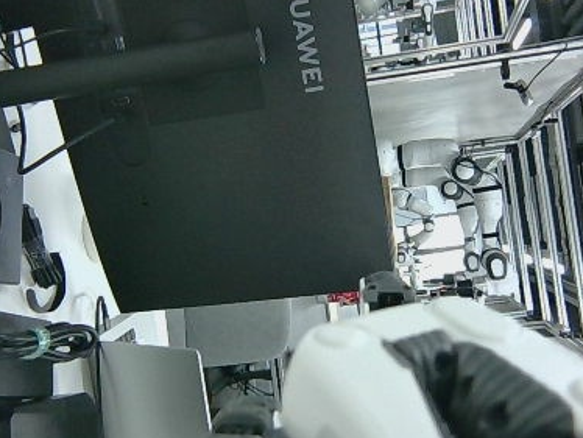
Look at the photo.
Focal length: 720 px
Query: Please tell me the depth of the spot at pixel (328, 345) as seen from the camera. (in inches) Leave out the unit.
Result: 4.2
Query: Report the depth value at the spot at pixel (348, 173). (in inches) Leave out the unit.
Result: 28.6
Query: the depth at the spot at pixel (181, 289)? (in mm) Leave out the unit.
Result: 830
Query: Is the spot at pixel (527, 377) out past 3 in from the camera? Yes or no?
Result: Yes
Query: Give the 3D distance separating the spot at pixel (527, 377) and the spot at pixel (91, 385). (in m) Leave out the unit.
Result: 0.912
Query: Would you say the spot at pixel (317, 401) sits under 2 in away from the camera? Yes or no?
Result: No
